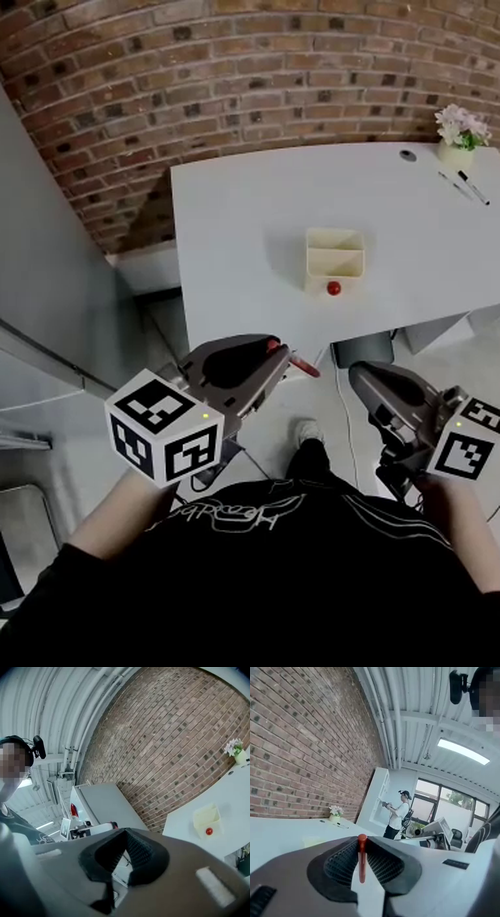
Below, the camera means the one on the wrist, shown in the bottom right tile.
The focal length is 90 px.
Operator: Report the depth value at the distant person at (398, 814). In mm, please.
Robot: It's roughly 1754 millimetres from the lens.
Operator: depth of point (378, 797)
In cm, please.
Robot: The depth is 178.4 centimetres.
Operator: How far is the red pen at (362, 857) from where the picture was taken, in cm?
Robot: Estimated at 9.9 centimetres.
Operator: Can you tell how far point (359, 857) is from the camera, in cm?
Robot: The depth is 9.9 centimetres.
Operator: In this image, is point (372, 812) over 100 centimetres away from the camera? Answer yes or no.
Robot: yes
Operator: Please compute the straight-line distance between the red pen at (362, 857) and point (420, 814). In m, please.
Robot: They're about 3.333 metres apart.
